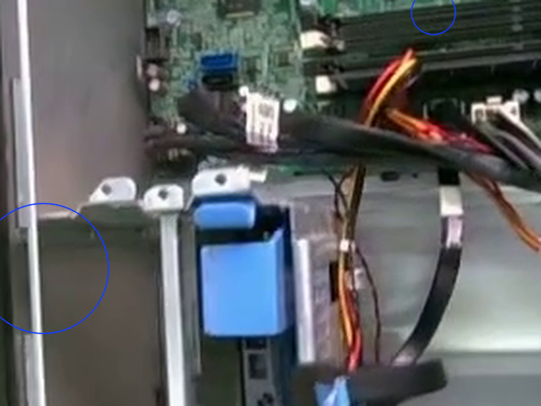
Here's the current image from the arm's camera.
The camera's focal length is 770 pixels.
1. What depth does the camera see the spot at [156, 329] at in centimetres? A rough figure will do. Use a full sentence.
The range from the camera to the spot at [156, 329] is 38 centimeters.
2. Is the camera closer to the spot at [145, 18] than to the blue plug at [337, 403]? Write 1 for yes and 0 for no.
0
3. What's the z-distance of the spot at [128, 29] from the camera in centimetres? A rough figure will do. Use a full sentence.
Looking through the camera, the spot at [128, 29] is about 36 centimeters away.
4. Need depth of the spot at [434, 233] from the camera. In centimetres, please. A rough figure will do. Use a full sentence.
The camera depth at the spot at [434, 233] is 36 centimeters.
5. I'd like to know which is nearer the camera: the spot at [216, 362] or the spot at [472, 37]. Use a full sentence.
Looking at the spot at [216, 362] and the spot at [472, 37], the camera sits closer to the spot at [216, 362].
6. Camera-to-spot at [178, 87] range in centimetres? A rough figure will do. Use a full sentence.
The spot at [178, 87] sits 37 centimeters from the camera.
